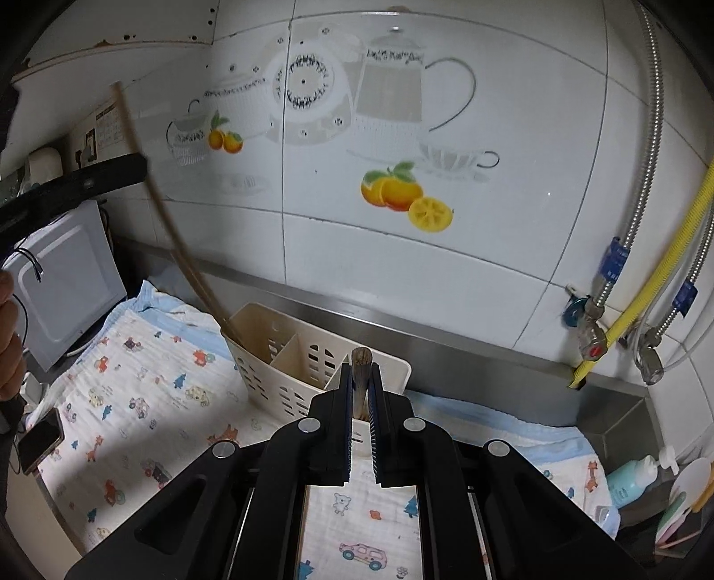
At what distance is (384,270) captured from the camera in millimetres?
325

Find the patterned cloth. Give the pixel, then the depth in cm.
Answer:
(147, 402), 31.5 cm

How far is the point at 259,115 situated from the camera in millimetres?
252

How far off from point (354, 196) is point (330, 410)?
248mm

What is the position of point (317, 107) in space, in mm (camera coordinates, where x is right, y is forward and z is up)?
(-40, 232, 205)

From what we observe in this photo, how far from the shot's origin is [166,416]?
30.6cm

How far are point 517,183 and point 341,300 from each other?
0.26m

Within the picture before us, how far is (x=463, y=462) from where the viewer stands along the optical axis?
67mm

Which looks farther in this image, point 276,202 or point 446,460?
point 276,202

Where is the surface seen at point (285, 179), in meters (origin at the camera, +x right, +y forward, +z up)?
(-0.084, 0.295, 0.147)

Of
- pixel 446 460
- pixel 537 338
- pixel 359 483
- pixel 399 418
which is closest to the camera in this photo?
pixel 446 460

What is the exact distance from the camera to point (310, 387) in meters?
0.23

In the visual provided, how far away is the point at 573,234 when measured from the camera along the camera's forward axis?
21.5 cm

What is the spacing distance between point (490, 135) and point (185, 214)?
0.45 metres

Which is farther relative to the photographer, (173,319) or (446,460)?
(173,319)

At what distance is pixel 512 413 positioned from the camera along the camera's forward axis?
0.35 metres

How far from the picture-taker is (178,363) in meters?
0.38

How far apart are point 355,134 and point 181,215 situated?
33.2 cm
